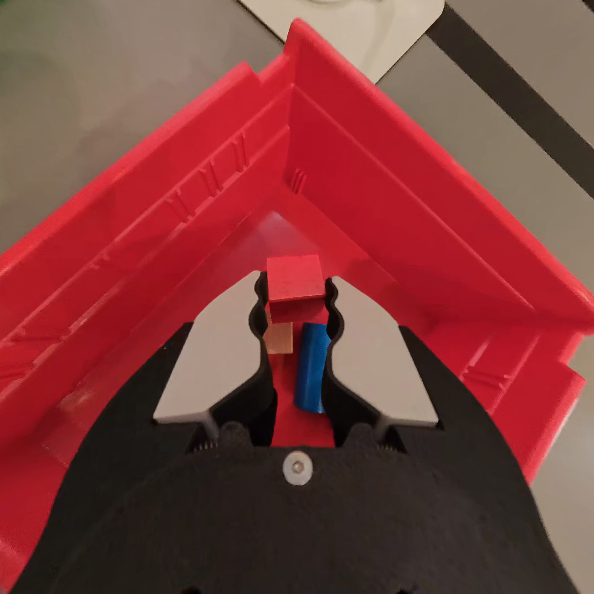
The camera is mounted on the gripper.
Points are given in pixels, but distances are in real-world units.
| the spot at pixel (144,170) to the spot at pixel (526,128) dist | 35 centimetres |
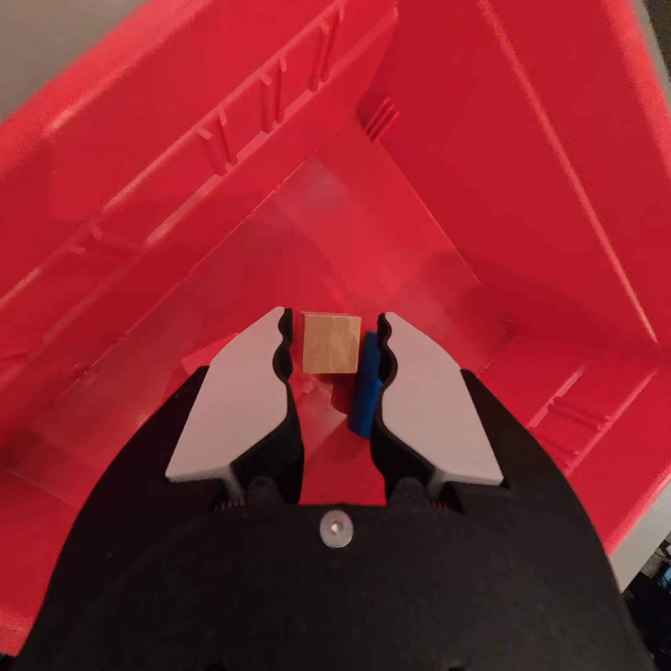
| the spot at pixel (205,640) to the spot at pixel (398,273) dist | 17 centimetres |
